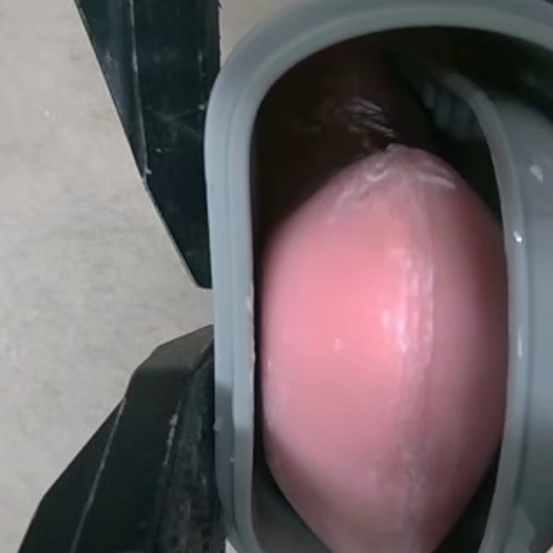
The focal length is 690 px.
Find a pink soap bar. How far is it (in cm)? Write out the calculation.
Pixel: (382, 278)
Opposite edges: (260, 362), (505, 362)
Size in the image = 505 - 260 = 245 px
Actual size ≈ 2.3 cm
Depth = focal length * actual size / size in the image = 690 * 2.3 / 245 = 6.5 cm
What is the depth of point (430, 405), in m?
0.06
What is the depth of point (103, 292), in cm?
14.4
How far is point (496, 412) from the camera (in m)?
0.06
